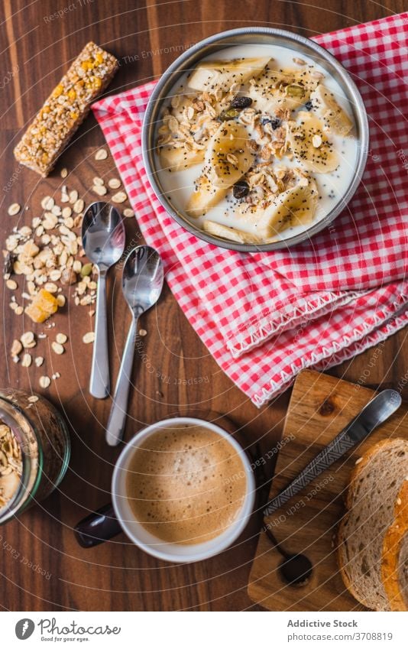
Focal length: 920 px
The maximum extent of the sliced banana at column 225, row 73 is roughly 5.3 cm.
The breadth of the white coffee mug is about 8.6 cm.
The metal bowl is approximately 13.8 cm in width.
